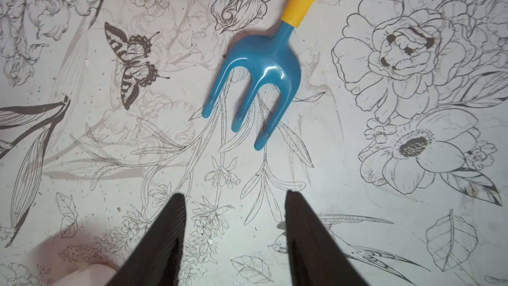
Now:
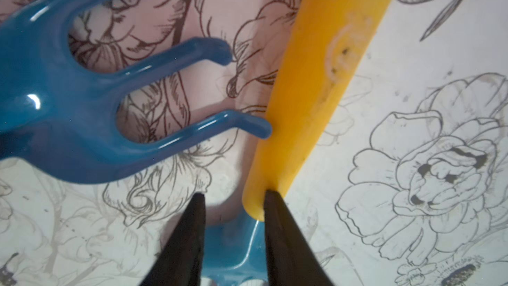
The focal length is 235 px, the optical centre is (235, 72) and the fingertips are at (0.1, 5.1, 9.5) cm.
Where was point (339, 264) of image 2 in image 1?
[327, 101]
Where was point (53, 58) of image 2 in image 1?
out of view
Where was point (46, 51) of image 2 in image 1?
out of view
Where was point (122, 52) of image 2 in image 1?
out of view
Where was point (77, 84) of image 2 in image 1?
out of view
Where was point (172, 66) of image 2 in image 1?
out of view
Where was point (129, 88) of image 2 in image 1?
out of view
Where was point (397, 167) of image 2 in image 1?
[373, 32]
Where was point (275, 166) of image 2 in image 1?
out of view
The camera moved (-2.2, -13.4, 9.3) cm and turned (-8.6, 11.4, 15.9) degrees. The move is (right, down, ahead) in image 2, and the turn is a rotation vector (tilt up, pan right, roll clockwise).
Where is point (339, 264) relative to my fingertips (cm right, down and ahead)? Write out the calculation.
In image 1: (327, 101)
Lens distortion: small
Corrected for the turn = (327, 101) rotated by (8.6, -11.4, -15.9) degrees = (276, 47)
Shift in y = 47 − 264 = -217 px
Pixels from centre = 47 − 72 = -25 px
Depth = (focal length × move down − pixels from centre × move ahead) / shift = (235 × (-13.4) − (-25) × 9.3) / (-217) = (-3149 − (-232.5)) / (-217) = -2916.5 / (-217) = 13.4 cm
Right of the camera ≈ 6.0 cm
Down from the camera ≈ 10.2 cm
From the fingertips = (right, down, depth) − fingertips = (6.0, 10.2, 13.4) − (0.1, 5.1, 9.5) = (5.9, 5.1, 3.9) cm
Between the fingers? no
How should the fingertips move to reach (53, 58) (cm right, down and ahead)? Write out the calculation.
In image 1: out of view, so can't triangulate
Estimated depth ≈ 8.3 cm
Right of the camera = (x − centre x) × depth / focal length = (53 − 235) × 8.3 / 235 = -6.4 cm
Down from the camera = (y − centre y) × depth / focal length = (58 − 72) × 8.3 / 235 = -0.5 cm
From the fingertips = (right, down, depth) − fingertips = (-6.4, -0.5, 8.3) − (0.1, 5.1, 9.5) = (-6.5, -5.6, -1.2) cm
Between the fingers? no
